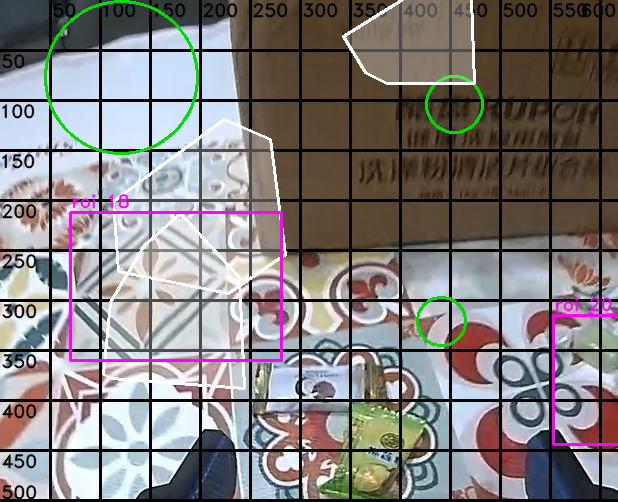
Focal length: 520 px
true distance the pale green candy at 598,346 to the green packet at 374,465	0.122 m
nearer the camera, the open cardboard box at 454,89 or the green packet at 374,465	The green packet
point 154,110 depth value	0.427 m
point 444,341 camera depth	0.234 m
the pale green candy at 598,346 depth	0.211 m
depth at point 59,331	0.255 m
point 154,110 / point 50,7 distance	1.222 m
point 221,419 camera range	0.213 m
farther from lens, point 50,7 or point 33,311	Point 50,7
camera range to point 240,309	0.257 m
